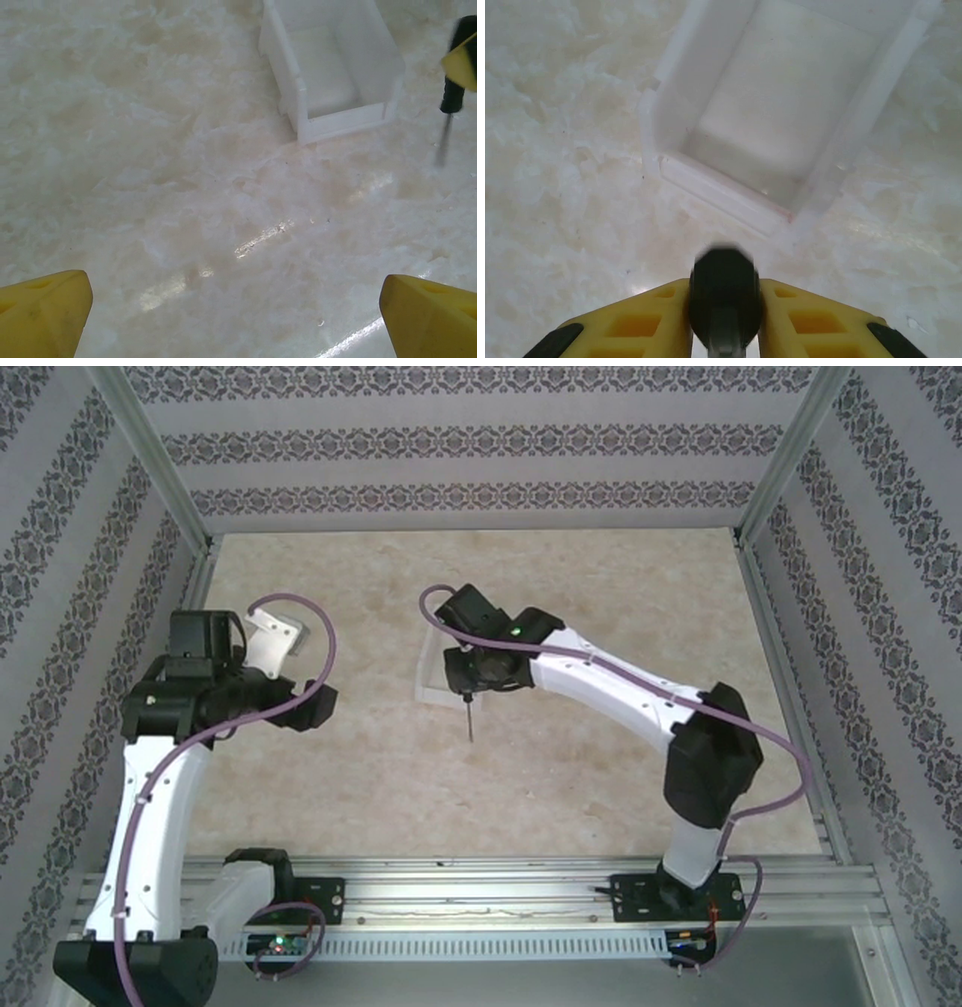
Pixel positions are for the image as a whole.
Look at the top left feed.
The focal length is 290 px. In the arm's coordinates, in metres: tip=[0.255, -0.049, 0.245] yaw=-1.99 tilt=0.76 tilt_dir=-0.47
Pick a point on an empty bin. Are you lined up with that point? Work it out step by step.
Empty bin: at (298, 97)
Spot straight below the gripper: (224, 276)
Gap right in the picture ≈ 0.072 m
Gap up in the picture ≈ 0.175 m
Picture right, in the arm's axes = (cos(yaw), sin(yaw)) = (cos(-1.99), sin(-1.99)) = (-0.407, -0.913)
Picture up, in the arm's axes = (-sin(yaw), cos(yaw)) = (0.913, -0.407)
Move = gap right × picture right + gap up × picture up = 0.072 × (-0.407, -0.913) + 0.175 × (0.913, -0.407) = (0.130, -0.137) m
Goal = tip + move = (0.255, -0.049) + (0.130, -0.137) = (0.385, -0.186) m
Distance to move = √(0.130² + (-0.137)²) = 0.189 m
Lined up (within 0.02 m)? 0.189 ≥ 0.02, so no
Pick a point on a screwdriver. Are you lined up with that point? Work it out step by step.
Screwdriver: at (449, 97)
Spot straight below the gripper: (224, 276)
Gap right in the picture ≈ 0.181 m
Gap up in the picture ≈ 0.142 m
Picture right, in the arm's axes = (cos(yaw), sin(yaw)) = (cos(-1.99), sin(-1.99)) = (-0.407, -0.913)
Picture up, in the arm's axes = (-sin(yaw), cos(yaw)) = (0.913, -0.407)
Move = gap right × picture right + gap up × picture up = 0.181 × (-0.407, -0.913) + 0.142 × (0.913, -0.407) = (0.056, -0.223) m
Goal = tip + move = (0.255, -0.049) + (0.056, -0.223) = (0.311, -0.272) m
Distance to move = √(0.056² + (-0.223)²) = 0.230 m
Lined up (within 0.02 m)? 0.230 ≥ 0.02, so no
